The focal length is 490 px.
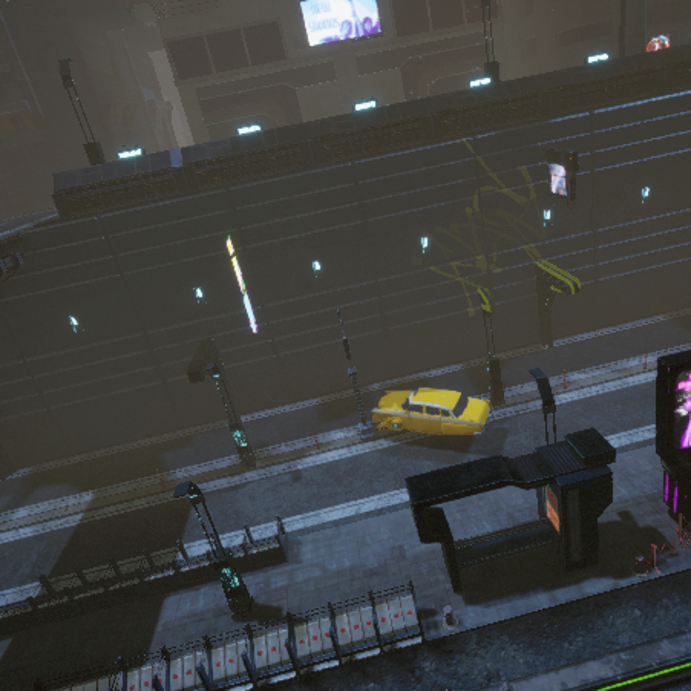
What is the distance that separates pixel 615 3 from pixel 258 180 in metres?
21.8

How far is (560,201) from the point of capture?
24.3 meters

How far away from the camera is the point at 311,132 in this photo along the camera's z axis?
2277cm

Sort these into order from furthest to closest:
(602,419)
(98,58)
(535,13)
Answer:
(98,58)
(535,13)
(602,419)

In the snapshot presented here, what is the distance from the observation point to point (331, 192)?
23106mm

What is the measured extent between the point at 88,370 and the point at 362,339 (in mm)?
14041

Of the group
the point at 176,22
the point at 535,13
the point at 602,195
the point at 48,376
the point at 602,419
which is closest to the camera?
the point at 602,419

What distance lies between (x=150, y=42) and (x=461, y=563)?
52439 millimetres

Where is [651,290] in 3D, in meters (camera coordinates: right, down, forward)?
(17.63, -3.22, 26.87)

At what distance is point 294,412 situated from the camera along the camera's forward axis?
26.9 m

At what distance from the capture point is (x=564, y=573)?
49.8ft

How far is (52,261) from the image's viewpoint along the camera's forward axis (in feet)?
77.3

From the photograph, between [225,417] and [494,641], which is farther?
[225,417]

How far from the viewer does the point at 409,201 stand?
2356 centimetres

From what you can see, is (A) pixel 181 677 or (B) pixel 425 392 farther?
(B) pixel 425 392

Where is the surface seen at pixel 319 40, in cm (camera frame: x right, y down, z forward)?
(-178, -2158, 3297)

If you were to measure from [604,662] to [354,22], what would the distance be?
122 ft

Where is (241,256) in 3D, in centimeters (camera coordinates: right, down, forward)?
(-503, -445, 2410)

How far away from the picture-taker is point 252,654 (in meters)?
14.9

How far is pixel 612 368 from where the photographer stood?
23856 mm

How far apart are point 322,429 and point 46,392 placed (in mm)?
14266

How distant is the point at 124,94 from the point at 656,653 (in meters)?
46.6

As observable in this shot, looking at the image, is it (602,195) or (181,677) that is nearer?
(181,677)
